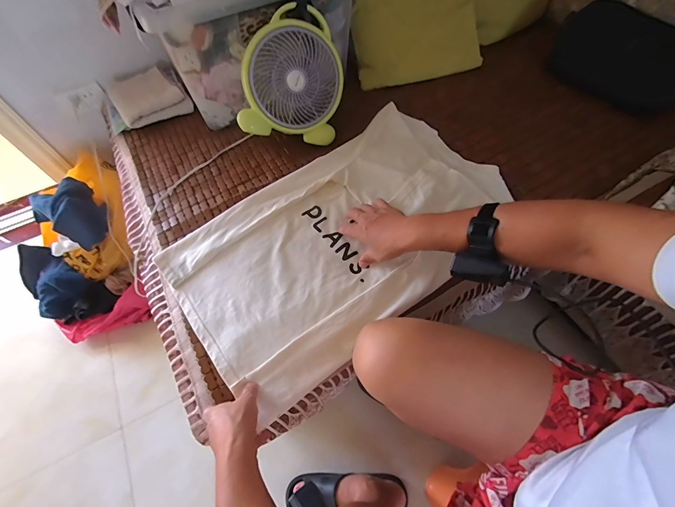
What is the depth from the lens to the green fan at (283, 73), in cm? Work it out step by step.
Edges: (307, 4), (307, 143)
Physical size across the line of sight ≈ 29.7 cm
Size in pixels = 143 - 4 = 139 px
Focal length ≈ 320 px
Distance from the camera = focal length * physical size / size in pixels = 320 * 29.7 / 139 = 68.4 cm
